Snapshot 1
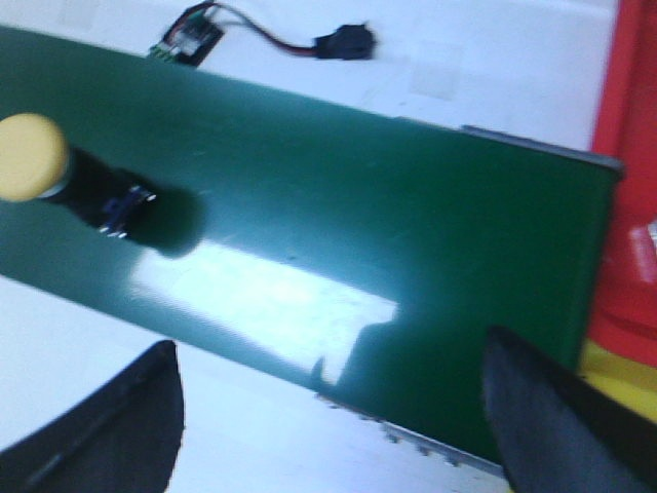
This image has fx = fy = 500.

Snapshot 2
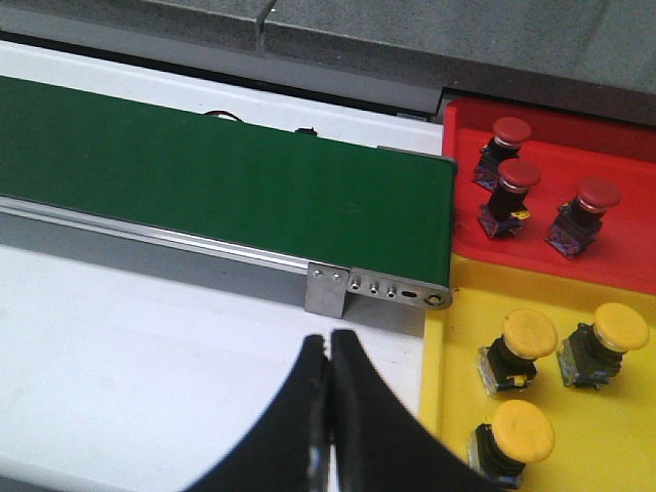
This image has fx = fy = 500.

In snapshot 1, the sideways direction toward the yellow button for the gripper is left.
